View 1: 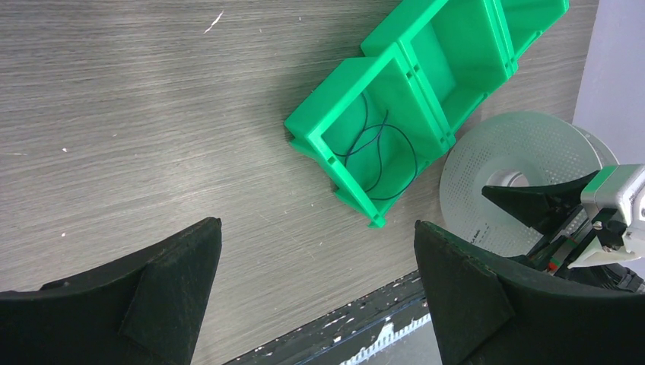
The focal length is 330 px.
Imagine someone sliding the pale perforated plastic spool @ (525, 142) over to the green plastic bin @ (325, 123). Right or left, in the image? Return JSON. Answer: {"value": "left"}
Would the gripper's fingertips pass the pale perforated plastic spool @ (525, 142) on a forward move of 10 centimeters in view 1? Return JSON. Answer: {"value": false}
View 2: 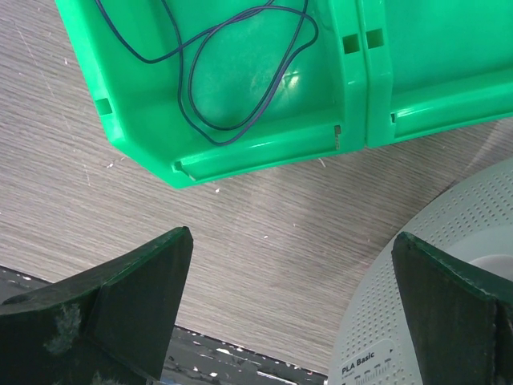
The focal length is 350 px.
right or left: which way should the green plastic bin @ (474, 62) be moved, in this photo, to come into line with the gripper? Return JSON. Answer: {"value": "left"}
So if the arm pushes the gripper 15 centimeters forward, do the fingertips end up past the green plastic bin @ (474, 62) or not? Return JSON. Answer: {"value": true}
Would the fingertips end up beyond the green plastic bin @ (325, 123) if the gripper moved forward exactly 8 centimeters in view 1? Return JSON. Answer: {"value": false}
